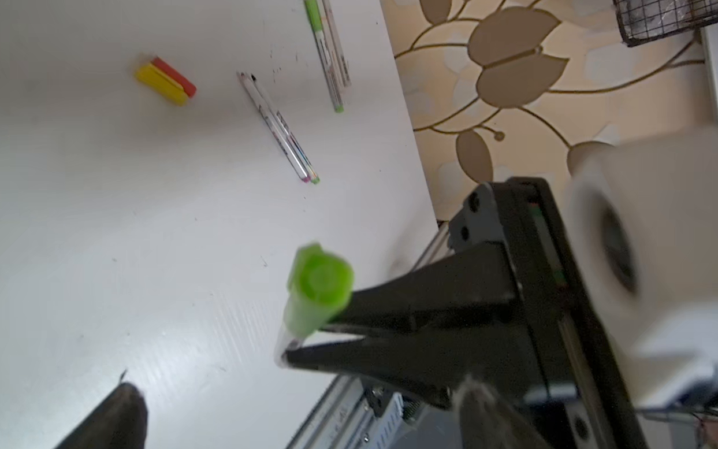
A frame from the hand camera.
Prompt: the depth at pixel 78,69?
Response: Estimated at 235 mm.

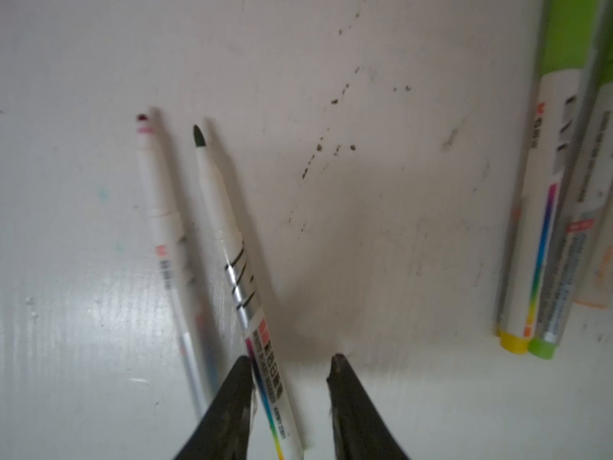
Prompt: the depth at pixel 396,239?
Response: Estimated at 105 mm.

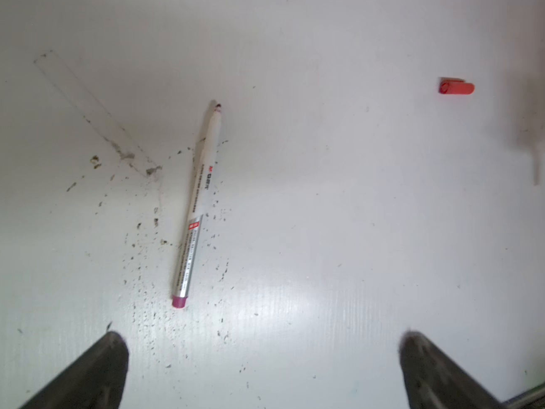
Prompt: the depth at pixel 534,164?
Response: Estimated at 367 mm.

